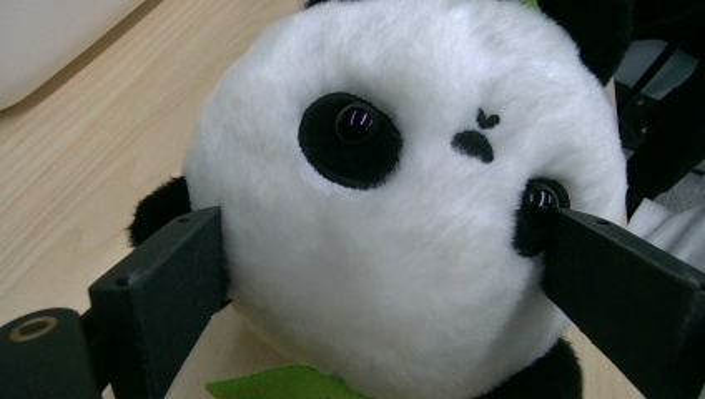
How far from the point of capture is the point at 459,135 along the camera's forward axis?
0.278ft

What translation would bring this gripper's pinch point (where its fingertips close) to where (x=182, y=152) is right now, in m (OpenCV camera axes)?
(-0.098, -0.032, 0.072)

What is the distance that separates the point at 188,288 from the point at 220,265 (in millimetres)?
16

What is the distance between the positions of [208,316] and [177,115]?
5.84 inches

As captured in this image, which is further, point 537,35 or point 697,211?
point 697,211

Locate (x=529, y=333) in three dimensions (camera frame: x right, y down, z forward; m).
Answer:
(0.046, 0.035, 0.094)

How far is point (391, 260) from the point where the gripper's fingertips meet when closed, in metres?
0.029

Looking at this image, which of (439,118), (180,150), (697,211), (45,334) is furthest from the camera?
(697,211)

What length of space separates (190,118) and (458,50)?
0.161 metres

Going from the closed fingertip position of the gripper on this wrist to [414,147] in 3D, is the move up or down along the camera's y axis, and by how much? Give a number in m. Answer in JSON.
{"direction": "up", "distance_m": 0.020}

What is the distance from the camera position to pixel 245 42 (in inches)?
9.16

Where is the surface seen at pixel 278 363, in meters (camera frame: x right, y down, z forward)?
(-0.030, 0.065, 0.144)

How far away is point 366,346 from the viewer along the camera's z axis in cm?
9.1

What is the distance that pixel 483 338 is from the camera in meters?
0.092

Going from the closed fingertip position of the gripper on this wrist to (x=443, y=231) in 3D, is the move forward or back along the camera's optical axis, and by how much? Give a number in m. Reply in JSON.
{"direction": "back", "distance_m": 0.029}

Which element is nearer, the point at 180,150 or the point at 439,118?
the point at 439,118

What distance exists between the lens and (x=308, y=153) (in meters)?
0.090

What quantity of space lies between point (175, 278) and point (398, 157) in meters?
0.054

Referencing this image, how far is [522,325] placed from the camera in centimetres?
9.3

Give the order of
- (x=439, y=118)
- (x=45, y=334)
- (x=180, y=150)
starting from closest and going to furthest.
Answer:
(x=45, y=334) < (x=439, y=118) < (x=180, y=150)

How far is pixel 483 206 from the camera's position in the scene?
3.37 inches

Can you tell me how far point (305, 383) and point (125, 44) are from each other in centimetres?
22.4

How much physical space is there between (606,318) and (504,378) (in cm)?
4.2

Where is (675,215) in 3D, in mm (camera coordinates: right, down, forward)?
(309, 15, 342)

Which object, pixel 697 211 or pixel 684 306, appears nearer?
pixel 684 306

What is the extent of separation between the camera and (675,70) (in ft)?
4.318

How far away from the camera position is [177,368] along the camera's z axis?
2.76 inches
